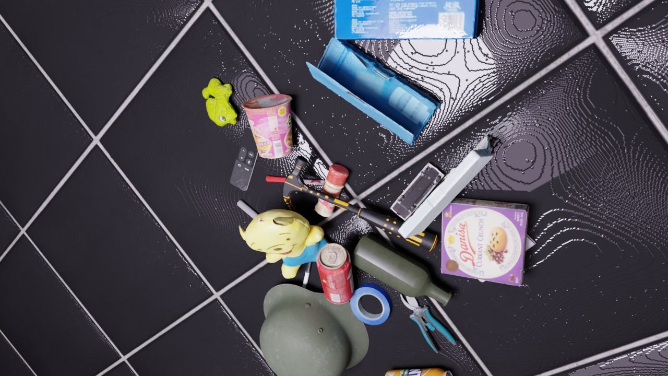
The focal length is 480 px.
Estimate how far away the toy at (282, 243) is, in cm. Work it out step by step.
Edge pixels: (259, 214), (314, 261)
Real size ≈ 15.0 cm
Apparent size = √((314 − 259)² + (261 − 214)²) = 72 px
Distance from the camera = focal length × real size / apparent size = 480 × 15.0 / 72 = 100.0 cm
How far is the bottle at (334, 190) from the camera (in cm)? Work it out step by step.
Edge pixels: (341, 165), (321, 215)
Real size ≈ 11.1 cm
Apparent size = √((341 − 321)² + (215 − 165)²) = 54 px
Distance from the camera = focal length × real size / apparent size = 480 × 11.1 / 54 = 98.7 cm
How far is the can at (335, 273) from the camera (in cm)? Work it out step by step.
Edge pixels: (328, 243), (343, 303)
Real size ≈ 12.7 cm
Apparent size = √((343 − 328)² + (303 − 243)²) = 62 px
Distance from the camera = focal length × real size / apparent size = 480 × 12.7 / 62 = 98.3 cm
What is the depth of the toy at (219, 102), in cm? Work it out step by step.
Edge pixels: (213, 78), (222, 126)
Real size ≈ 10.5 cm
Apparent size = √((222 − 213)² + (126 − 78)²) = 49 px
Distance from the camera = focal length × real size / apparent size = 480 × 10.5 / 49 = 102.9 cm
